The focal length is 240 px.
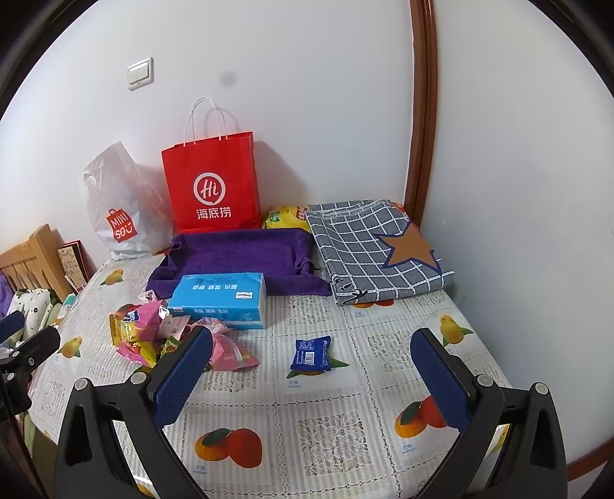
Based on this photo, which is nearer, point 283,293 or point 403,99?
point 283,293

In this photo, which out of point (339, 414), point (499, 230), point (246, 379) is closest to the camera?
point (339, 414)

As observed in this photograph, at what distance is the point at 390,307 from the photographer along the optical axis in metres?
0.40

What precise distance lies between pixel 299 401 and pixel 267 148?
0.58 meters

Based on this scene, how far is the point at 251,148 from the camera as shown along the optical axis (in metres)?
0.48

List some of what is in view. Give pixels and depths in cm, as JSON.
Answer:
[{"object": "small blue packet", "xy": [310, 353], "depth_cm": 30.7}]

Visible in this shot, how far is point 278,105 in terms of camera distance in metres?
0.51

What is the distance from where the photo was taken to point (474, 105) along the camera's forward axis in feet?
1.15

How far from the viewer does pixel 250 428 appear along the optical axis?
223 millimetres

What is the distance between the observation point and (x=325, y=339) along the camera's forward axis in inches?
13.21

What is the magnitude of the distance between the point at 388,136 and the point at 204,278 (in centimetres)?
60.0

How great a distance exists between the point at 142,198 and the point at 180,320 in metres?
0.37

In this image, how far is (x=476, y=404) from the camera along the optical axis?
0.05 metres

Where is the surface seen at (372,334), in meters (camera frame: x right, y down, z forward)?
(0.095, 0.116, 0.351)

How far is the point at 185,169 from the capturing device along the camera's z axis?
47.3 centimetres

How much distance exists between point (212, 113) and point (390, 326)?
643mm

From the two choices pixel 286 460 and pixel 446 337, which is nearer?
pixel 286 460

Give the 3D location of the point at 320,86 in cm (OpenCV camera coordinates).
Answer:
(2.3, -45.4, 49.2)
